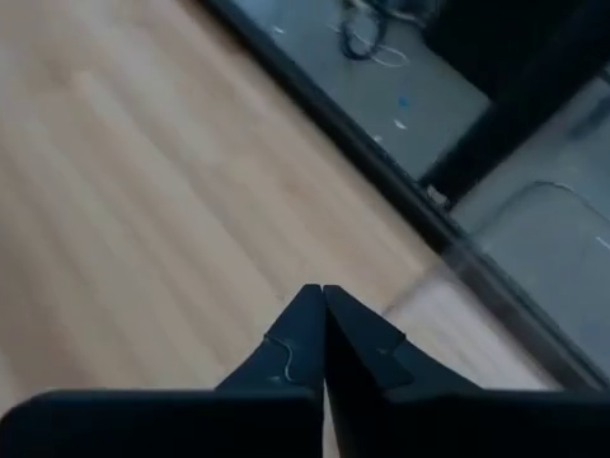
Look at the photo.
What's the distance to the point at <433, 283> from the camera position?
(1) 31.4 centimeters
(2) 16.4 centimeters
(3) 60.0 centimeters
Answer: (1)
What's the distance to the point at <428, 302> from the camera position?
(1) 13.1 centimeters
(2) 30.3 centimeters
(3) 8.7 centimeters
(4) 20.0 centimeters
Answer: (2)
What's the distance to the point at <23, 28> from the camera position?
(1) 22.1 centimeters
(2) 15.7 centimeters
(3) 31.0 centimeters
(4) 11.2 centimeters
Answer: (3)
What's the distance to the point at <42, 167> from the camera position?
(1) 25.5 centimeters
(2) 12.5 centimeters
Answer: (1)
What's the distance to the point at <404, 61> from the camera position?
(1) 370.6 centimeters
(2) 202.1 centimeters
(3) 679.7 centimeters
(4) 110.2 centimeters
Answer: (2)
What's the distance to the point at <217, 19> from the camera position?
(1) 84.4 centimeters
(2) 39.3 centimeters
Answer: (2)
